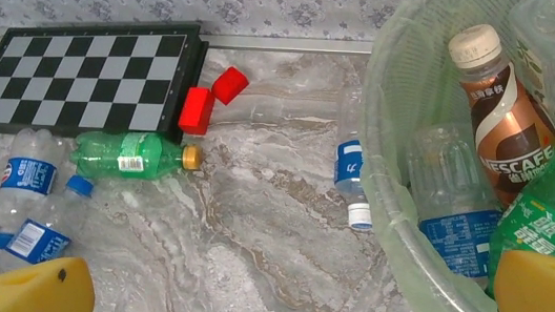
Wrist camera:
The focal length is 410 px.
- Compute the lateral displacement of the bin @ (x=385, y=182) from the center of the fingertips. Use centimetres.
- Lining my fingers up with the bin takes a sideways move of 4.6 cm to the right.
- Which way is the Nescafe bottle from the fingertips, left or right, and how far (centimetres)?
- The left/right gap between the gripper fingers and the Nescafe bottle measures 15.2 cm to the right.
- Along the approach vector, what's the offset from the TCP to the bin (centimetres)?
- Looking down the gripper's axis, the fingertips are behind the bin by 9.8 cm.
- What's the remaining forward stroke to the Nescafe bottle (centimetres)?
- The forward distance from the fingertips along the tool axis to the Nescafe bottle is 18.9 cm.
